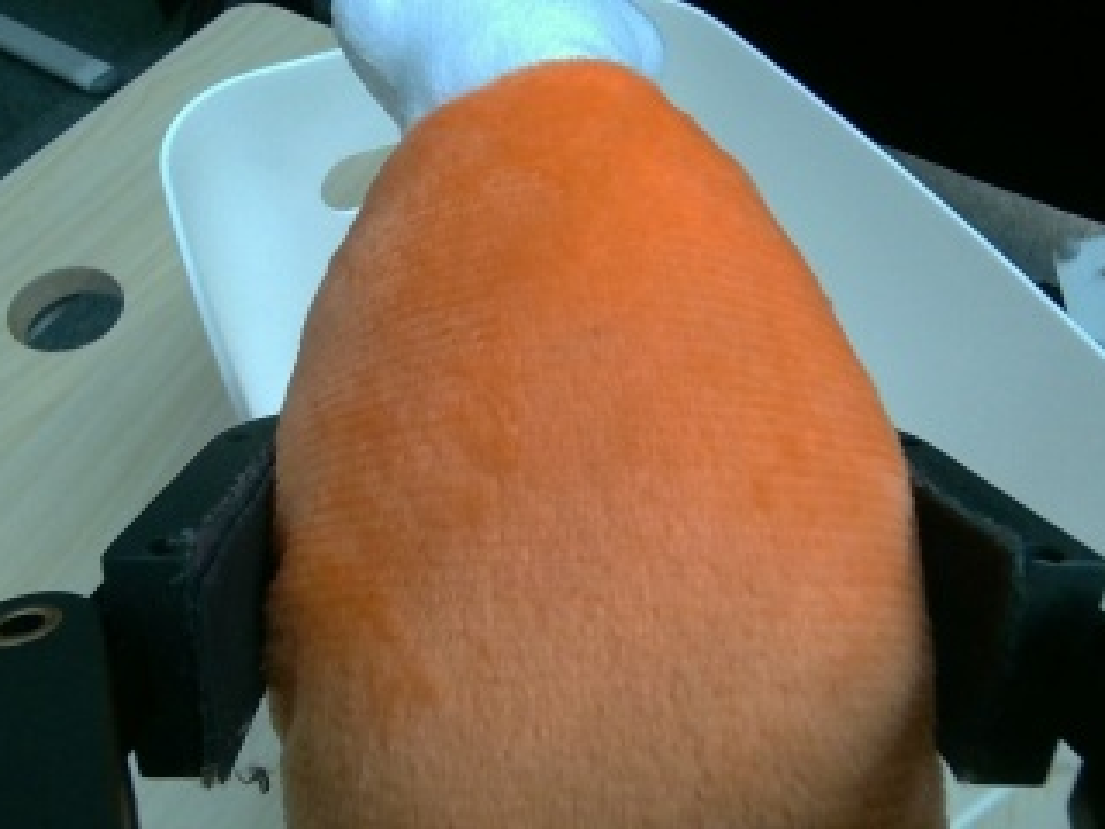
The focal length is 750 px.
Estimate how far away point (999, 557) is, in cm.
6.7
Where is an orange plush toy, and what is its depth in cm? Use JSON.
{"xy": [599, 602], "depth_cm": 6.0}
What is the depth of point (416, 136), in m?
0.081
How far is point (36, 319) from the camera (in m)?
0.352
